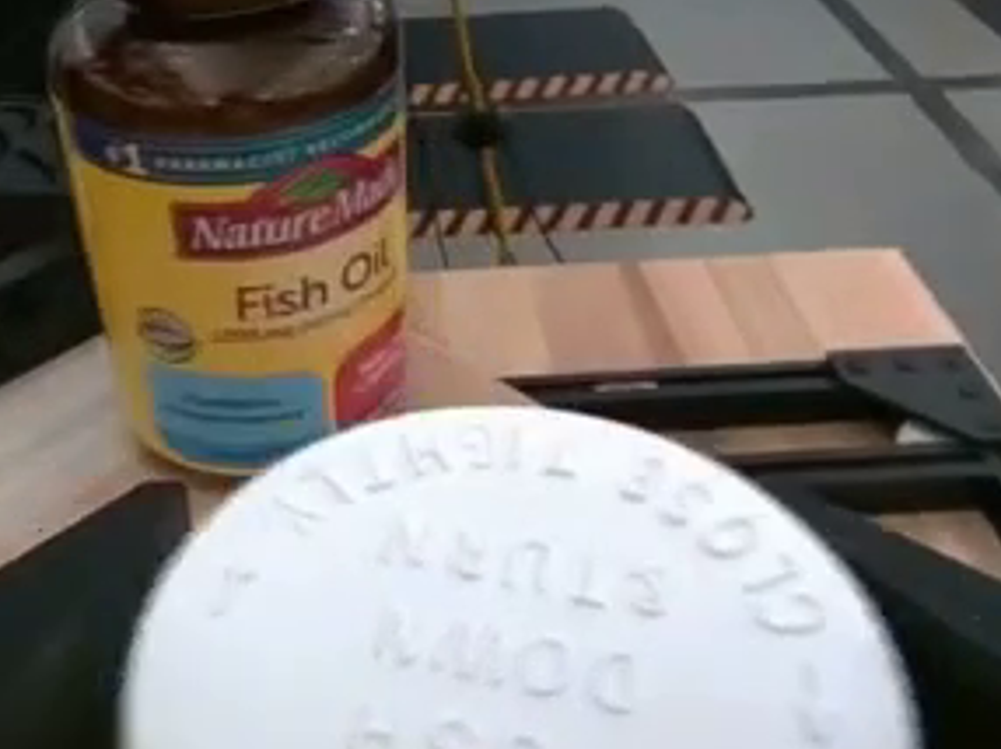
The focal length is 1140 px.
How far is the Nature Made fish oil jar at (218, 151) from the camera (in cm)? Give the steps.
Physical span ≈ 6.9 cm
Endpoints: (63, 156), (405, 146)
Span in pixels = √((405 - 63)² + (156 - 146)²) = 342 px
Depth = focal length × physical span / span in pixels = 1140 × 6.9 / 342 = 23.0 cm
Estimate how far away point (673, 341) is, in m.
0.531
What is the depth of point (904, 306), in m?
0.544
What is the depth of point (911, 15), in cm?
277.1
